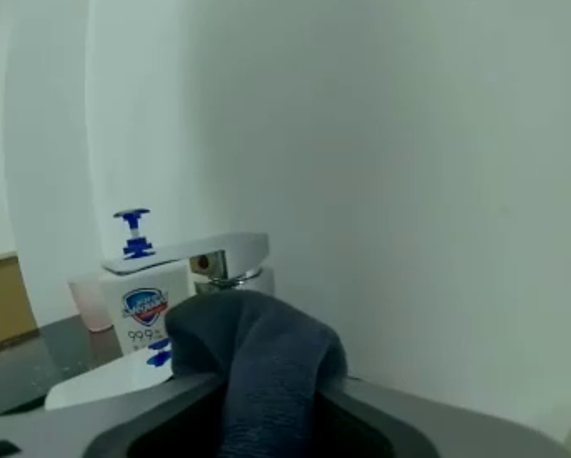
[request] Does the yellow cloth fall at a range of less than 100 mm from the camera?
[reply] not in the image
[request] What's the camera's distance to the dark cloth? No need to be exact.
[reply] around 71 mm
